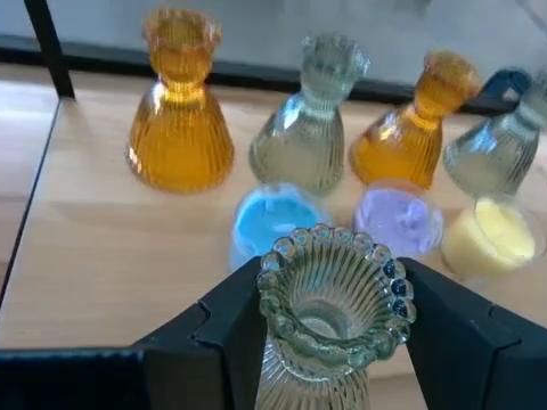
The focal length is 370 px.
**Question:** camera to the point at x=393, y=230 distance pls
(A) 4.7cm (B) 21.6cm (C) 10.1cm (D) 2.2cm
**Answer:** B

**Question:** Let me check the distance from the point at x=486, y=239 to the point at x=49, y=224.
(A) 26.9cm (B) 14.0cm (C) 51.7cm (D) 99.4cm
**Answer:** A

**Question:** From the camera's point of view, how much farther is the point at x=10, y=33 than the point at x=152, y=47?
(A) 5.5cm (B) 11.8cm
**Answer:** B

